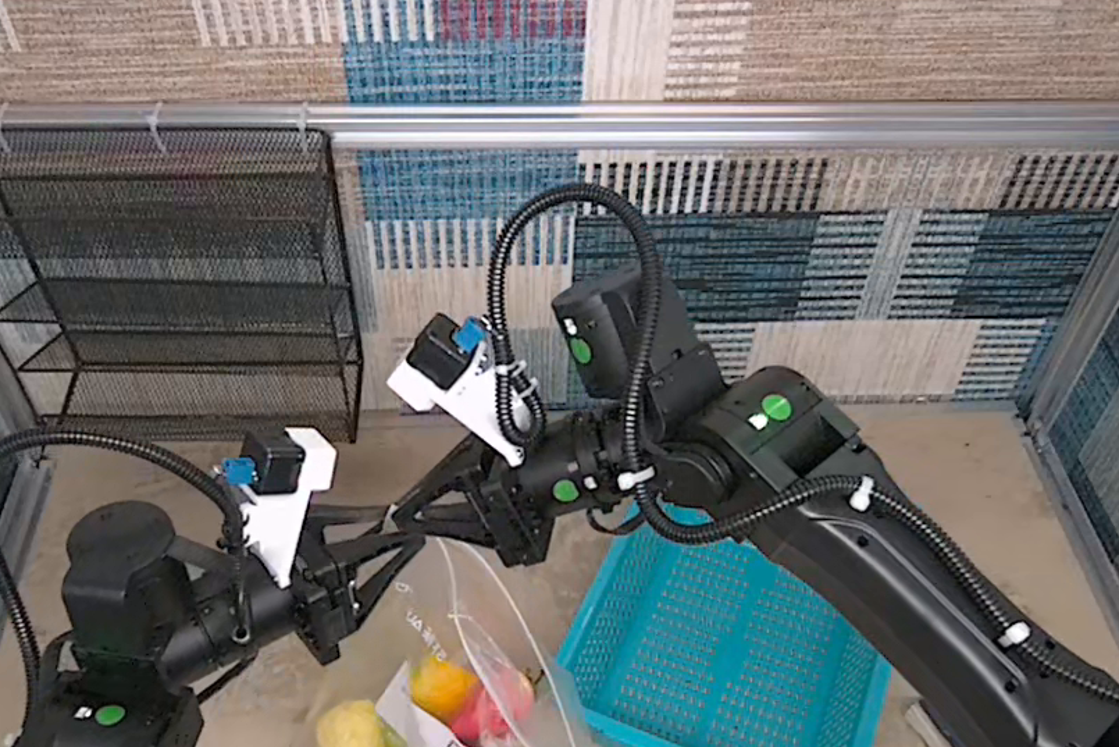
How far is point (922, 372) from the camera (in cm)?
123.3
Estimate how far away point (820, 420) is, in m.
0.541
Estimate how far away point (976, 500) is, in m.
1.158
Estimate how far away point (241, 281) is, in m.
1.121
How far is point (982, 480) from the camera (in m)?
1.172
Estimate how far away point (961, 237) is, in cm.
109.3
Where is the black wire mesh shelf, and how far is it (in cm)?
(116, 269), 110.6 cm
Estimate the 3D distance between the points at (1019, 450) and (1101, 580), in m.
0.167
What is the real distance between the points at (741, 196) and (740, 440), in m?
0.617
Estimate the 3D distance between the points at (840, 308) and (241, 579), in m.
0.797
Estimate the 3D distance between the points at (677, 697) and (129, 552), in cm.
59.1
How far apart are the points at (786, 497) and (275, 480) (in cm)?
28.8
